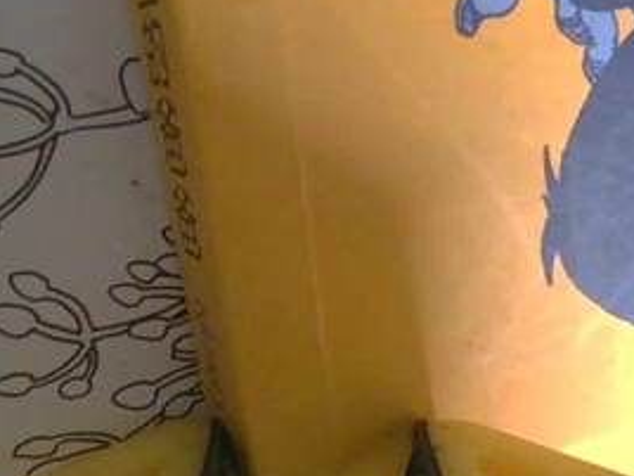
The point at <223, 195> is how far from the camera? Use a full sentence.
The point at <223, 195> sits 76 mm from the camera.
Depth to the point at <547, 22>, please. Use a full sentence.
The camera sees the point at <547, 22> at a depth of 81 mm.
Tell me the distance between the camera and the point at <202, 143>. Use a full sentence.
The depth of the point at <202, 143> is 74 mm.
Less than 30 mm from the camera: is that where the point at <280, 287> is? Reply YES or NO.
NO.
Report the depth value at the point at <268, 124>. Use a full sentence.
From the viewpoint of this photo, the point at <268, 124> is 75 mm away.
From where this photo was taken, how far away is the point at <469, 76>? Use a full sentence.
In camera coordinates, the point at <469, 76> has a depth of 81 mm.
